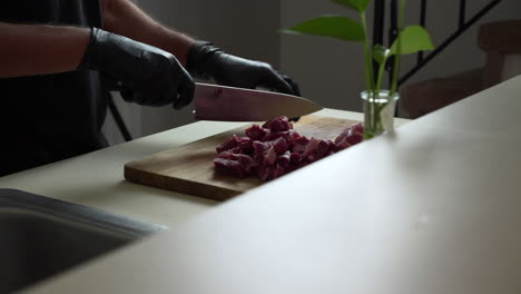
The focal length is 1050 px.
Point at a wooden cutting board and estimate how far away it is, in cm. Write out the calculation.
Pixel: (200, 163)
Edge pixels: (127, 178), (354, 123)
Size in pixels = √((354 - 127)² + (178 - 123)²) = 234 px
Actual size ≈ 35.6 cm
Depth = focal length × actual size / size in pixels = 1050 × 35.6 / 234 = 159.7 cm
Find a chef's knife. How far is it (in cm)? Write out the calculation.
Pixel: (247, 104)
Edge pixels: (194, 101), (321, 108)
Size in pixels = √((321 - 194)² + (108 - 101)²) = 127 px
Actual size ≈ 22.4 cm
Depth = focal length × actual size / size in pixels = 1050 × 22.4 / 127 = 185.2 cm
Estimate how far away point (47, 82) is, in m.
1.84
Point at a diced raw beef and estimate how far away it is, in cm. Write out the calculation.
Pixel: (277, 149)
Edge pixels: (214, 159), (362, 136)
Size in pixels = √((362 - 214)² + (159 - 136)²) = 150 px
Actual size ≈ 23.2 cm
Depth = focal length × actual size / size in pixels = 1050 × 23.2 / 150 = 162.4 cm
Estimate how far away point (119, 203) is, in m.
1.50
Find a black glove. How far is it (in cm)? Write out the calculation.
Pixel: (139, 70)
Edge pixels: (89, 45), (192, 97)
Size in pixels = √((192 - 89)² + (97 - 45)²) = 115 px
Actual size ≈ 19.6 cm
Depth = focal length × actual size / size in pixels = 1050 × 19.6 / 115 = 179.0 cm
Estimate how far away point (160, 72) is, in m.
1.78
